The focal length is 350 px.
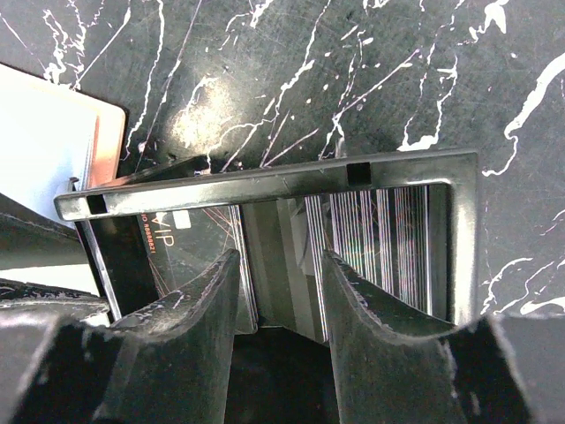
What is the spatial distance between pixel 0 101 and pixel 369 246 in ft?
0.723

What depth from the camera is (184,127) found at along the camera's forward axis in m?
0.187

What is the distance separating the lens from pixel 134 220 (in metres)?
0.203

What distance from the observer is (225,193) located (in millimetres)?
107

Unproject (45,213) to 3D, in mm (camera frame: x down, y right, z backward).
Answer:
(-2, -149, -212)

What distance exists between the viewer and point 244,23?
16.7cm

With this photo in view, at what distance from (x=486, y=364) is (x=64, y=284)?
25.9 cm

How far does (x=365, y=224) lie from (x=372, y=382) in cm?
10.5

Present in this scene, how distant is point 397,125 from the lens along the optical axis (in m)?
0.171

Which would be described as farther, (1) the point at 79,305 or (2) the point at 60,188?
(2) the point at 60,188

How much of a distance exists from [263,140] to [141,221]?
0.089 meters

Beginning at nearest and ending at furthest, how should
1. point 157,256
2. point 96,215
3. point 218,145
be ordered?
point 96,215 → point 218,145 → point 157,256

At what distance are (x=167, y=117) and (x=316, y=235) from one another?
4.03 inches

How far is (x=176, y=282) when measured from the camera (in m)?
0.214

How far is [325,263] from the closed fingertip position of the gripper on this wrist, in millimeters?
21

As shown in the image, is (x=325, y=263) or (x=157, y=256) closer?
(x=325, y=263)

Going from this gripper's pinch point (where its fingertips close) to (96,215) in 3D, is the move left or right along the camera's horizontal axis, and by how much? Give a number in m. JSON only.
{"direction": "left", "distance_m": 0.066}

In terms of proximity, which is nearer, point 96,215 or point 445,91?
point 96,215

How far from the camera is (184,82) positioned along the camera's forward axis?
0.179 meters

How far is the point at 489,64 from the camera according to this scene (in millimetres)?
157

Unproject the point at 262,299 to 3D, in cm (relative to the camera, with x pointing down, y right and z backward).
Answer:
(4.9, -1.4, -20.4)

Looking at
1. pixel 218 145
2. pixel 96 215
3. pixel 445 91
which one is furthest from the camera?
pixel 218 145

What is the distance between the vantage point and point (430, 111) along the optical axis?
6.57 inches

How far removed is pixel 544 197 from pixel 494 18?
0.292 ft

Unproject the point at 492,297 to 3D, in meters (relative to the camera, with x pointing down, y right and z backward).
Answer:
(0.045, 0.115, -0.191)

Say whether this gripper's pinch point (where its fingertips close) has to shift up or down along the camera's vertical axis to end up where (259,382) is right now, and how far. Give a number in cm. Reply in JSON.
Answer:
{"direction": "down", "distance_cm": 6.6}

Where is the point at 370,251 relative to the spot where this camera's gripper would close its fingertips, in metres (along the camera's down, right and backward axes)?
(-0.002, 0.043, -0.019)
